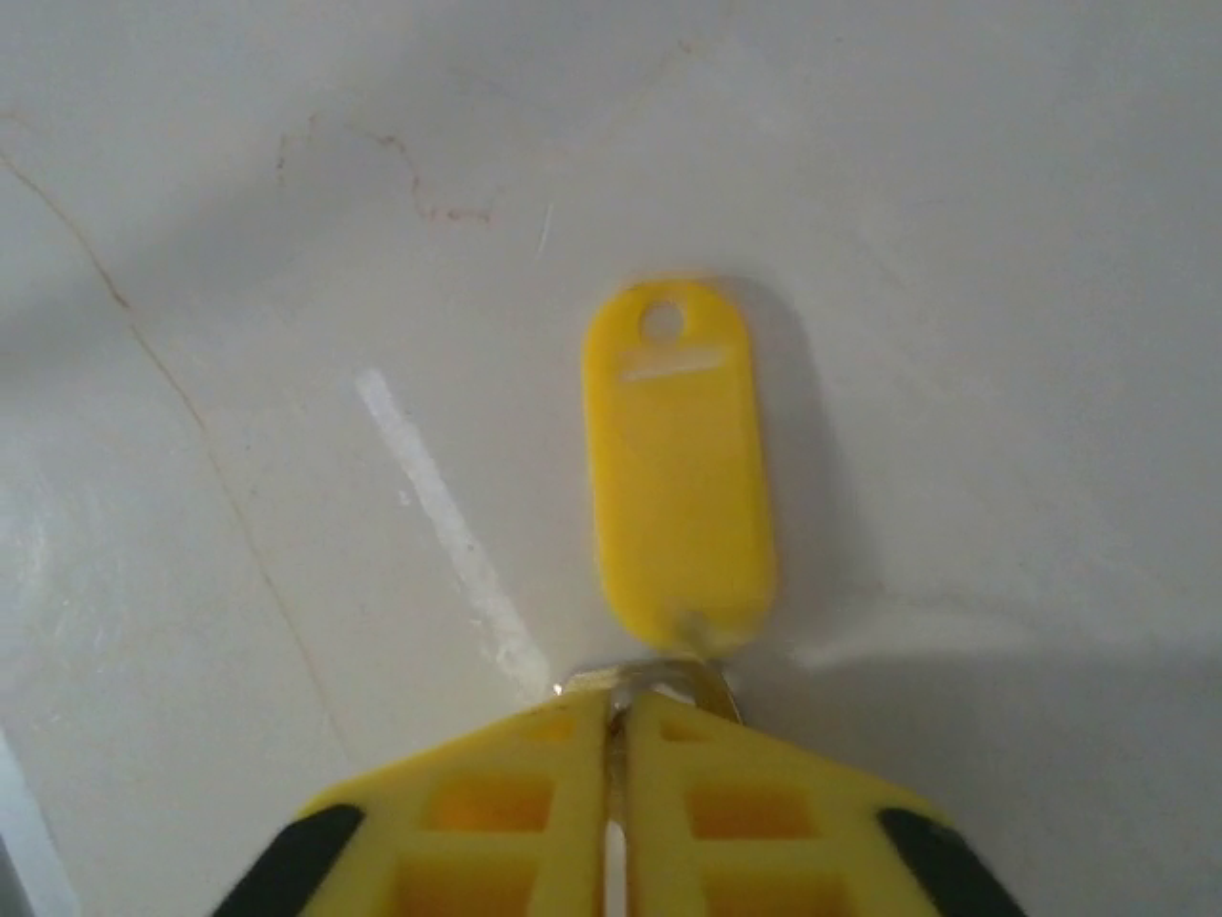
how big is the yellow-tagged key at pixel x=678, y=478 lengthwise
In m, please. 0.049 m
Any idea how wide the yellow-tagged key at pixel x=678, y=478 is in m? 0.023 m
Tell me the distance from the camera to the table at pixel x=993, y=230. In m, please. 0.093 m
